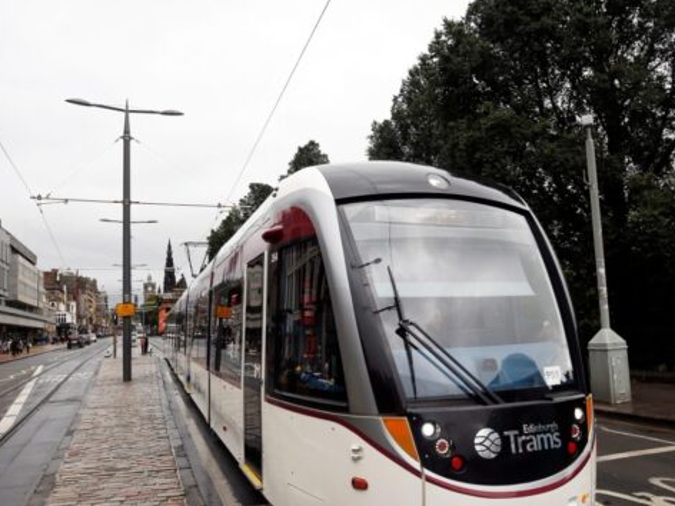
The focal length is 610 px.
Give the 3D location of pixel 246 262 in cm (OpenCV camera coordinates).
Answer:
(-100, 11, 685)

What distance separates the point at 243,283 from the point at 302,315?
2227mm

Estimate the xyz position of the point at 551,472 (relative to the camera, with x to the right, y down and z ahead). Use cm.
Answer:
(141, 145, 388)

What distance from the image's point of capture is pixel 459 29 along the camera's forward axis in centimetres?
2136

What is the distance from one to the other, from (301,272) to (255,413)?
67.4 inches

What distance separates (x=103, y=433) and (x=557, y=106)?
59.0 feet

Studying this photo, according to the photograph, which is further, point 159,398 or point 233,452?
point 159,398

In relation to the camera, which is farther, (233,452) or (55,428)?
(55,428)

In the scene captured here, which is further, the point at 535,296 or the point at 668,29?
the point at 668,29

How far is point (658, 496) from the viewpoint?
5870mm

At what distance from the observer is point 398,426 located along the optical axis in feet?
12.3

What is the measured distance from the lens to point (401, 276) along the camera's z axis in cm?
431

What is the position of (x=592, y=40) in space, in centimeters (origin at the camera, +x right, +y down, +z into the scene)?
(817, -678, 1928)

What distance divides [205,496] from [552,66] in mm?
18975

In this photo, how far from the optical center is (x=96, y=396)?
16.8 m

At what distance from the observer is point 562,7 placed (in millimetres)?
19536

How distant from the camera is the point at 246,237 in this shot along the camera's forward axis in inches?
290

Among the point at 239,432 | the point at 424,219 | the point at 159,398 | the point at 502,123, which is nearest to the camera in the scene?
the point at 424,219

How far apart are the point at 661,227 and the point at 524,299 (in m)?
14.8

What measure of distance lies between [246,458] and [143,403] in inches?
375

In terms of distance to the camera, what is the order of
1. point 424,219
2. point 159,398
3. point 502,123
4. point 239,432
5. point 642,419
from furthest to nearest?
1. point 502,123
2. point 159,398
3. point 642,419
4. point 239,432
5. point 424,219

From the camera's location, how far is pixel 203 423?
12.0 m

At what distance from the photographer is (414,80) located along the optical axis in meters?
34.6
